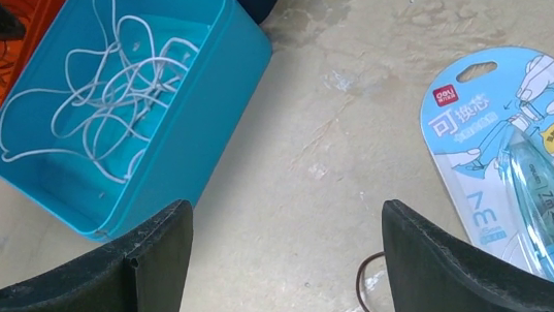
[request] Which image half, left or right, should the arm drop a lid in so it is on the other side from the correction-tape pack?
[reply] left
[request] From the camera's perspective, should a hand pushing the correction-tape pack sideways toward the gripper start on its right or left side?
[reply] right
